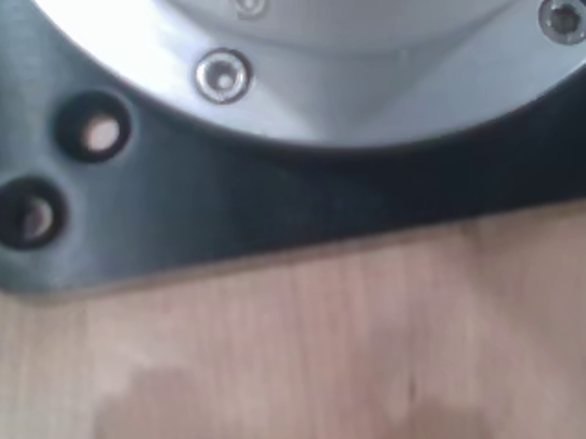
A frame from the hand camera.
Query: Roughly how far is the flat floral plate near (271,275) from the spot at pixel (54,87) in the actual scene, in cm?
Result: The camera can't see the flat floral plate from here.
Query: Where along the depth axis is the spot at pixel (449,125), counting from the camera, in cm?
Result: About 16.6 centimeters from the camera.
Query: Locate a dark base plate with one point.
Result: (348,195)
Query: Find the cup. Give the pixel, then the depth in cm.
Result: This photo doesn't show any cup.
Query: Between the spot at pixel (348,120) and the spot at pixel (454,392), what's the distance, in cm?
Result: Just about 4.7 centimeters.
